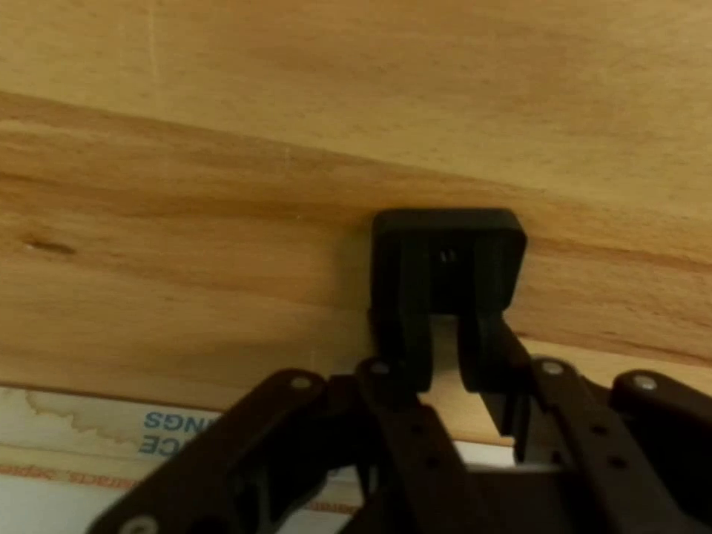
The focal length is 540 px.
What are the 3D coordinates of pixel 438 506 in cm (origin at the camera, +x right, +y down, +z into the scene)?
(1.1, 3.3, 7.6)

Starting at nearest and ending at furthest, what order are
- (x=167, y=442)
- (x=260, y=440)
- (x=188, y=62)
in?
(x=260, y=440) < (x=188, y=62) < (x=167, y=442)

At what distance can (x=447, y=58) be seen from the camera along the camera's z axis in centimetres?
12.7

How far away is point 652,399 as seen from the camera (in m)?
0.116

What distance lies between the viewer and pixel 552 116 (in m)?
0.135

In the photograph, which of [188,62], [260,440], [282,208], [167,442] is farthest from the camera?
[167,442]

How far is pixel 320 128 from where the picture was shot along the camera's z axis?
0.135 meters

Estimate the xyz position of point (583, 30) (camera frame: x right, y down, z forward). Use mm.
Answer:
(51, -53, 125)

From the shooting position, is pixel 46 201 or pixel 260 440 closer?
pixel 260 440

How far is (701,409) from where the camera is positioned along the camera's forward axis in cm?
11.3

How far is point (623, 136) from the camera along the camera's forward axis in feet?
0.452

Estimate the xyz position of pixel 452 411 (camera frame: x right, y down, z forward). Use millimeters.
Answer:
(33, 49, 186)

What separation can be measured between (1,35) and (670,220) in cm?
17.3

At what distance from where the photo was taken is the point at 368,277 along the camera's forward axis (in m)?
0.159

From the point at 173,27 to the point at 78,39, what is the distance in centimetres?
2.2

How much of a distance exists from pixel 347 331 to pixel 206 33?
9.3 centimetres

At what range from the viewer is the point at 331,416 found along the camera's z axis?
11.7cm

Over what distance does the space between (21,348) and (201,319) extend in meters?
0.061

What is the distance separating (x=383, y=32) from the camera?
12.4 centimetres

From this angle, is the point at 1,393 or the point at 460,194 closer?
the point at 460,194

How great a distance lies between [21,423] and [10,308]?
0.038 meters

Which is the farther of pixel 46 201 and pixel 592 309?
pixel 592 309

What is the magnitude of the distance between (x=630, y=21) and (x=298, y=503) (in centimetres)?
12.9
